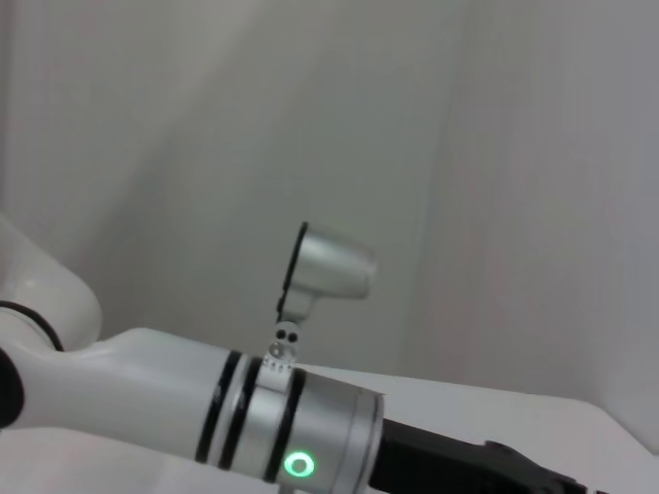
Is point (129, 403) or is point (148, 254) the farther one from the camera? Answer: point (148, 254)
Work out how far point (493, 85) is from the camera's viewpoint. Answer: approx. 42.0 in
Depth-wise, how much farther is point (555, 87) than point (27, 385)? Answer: approx. 25.4 in
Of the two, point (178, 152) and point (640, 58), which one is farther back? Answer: point (178, 152)
